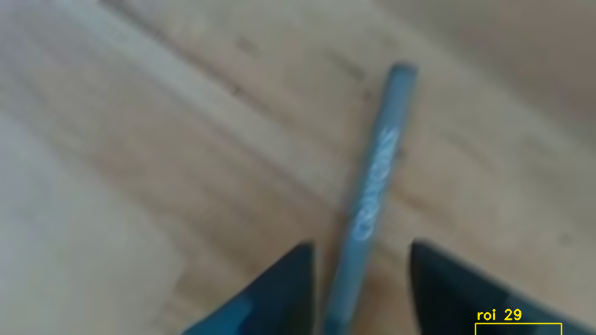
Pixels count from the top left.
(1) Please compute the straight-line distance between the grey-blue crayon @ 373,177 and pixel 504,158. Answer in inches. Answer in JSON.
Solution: {"value_in": 1.7}
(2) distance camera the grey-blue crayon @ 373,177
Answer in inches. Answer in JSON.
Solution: {"value_in": 4.6}
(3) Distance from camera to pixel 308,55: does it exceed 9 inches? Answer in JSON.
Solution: {"value": false}
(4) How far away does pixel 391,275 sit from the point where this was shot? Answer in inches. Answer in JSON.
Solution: {"value_in": 4.7}
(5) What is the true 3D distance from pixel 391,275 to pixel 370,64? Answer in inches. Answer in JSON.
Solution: {"value_in": 2.6}
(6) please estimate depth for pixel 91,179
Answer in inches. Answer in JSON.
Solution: {"value_in": 5.0}
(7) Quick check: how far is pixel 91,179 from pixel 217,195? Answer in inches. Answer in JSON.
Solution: {"value_in": 1.5}
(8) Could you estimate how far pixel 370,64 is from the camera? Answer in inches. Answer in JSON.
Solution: {"value_in": 4.9}
